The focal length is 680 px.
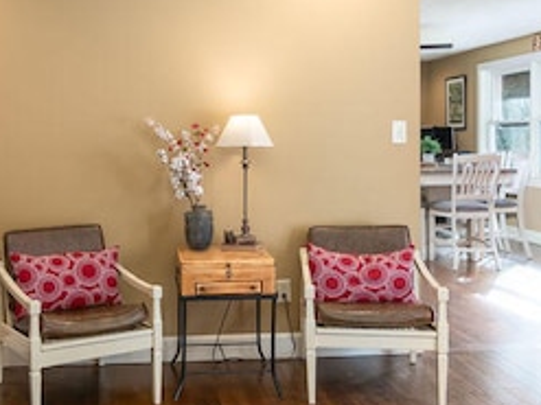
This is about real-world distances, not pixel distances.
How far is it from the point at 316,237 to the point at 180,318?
0.80 metres

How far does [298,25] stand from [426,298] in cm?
191

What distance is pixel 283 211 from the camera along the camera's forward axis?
3688 mm

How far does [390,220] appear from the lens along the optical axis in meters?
3.79

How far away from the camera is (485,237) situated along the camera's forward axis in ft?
23.1

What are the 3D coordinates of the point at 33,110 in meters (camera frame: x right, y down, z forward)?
(-1.24, -0.48, 3.38)

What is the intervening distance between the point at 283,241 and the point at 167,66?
3.68 feet

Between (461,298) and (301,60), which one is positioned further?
(461,298)

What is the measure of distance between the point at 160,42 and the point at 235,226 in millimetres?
1050

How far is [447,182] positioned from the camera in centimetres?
650

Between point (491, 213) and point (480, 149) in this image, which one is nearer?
point (491, 213)

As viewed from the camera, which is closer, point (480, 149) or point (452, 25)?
point (452, 25)

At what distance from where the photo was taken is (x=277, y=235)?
3.69 meters

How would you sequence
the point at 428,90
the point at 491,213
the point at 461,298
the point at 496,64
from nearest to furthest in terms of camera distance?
the point at 461,298 < the point at 491,213 < the point at 496,64 < the point at 428,90

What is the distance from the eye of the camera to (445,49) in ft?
28.1

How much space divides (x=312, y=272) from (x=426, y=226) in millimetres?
3766

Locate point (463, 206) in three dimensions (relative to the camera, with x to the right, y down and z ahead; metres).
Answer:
(1.70, 0.02, 6.49)

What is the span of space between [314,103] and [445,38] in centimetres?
468

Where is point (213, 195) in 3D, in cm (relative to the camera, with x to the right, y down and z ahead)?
(-32, -4, 361)

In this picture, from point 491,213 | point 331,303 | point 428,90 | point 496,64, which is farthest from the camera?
point 428,90

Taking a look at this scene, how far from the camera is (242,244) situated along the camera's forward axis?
342cm

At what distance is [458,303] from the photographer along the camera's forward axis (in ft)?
16.5

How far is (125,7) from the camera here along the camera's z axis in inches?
135
